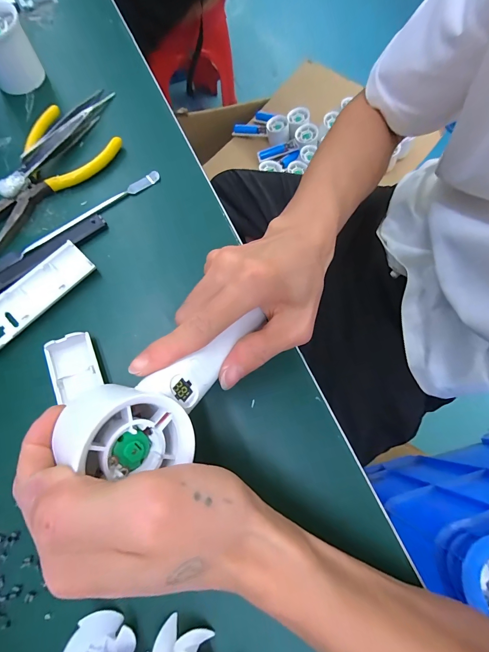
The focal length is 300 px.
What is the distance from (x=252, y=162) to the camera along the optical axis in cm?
83.6

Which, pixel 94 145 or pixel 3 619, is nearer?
pixel 3 619

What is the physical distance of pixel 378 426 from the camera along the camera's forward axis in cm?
42.8

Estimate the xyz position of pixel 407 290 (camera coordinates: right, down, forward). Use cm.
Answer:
(20.3, -4.8, 39.8)

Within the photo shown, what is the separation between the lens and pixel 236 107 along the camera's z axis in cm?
84.3

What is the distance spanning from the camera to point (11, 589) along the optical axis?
19.0 centimetres

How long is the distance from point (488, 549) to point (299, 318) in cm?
29.6

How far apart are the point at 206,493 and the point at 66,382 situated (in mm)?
152

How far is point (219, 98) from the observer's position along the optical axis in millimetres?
1182

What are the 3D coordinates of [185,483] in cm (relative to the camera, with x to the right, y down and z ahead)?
(-2.5, 6.3, 12.5)

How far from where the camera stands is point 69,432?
0.144 metres

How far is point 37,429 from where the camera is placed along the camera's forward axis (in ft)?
0.505

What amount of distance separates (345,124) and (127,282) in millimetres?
272

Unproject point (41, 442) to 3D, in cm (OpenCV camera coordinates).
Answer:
(-10.5, 5.9, 15.0)

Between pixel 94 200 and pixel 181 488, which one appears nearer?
pixel 181 488

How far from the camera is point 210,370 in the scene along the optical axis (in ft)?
0.593

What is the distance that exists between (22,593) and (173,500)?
6.70 inches

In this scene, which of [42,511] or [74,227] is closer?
[42,511]

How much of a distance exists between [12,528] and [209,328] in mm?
194

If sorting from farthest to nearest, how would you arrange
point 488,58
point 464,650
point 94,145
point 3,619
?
point 94,145
point 488,58
point 3,619
point 464,650

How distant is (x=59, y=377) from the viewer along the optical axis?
0.715 ft

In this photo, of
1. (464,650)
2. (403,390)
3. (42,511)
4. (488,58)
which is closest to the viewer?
(42,511)

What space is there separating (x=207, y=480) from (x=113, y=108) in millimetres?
356
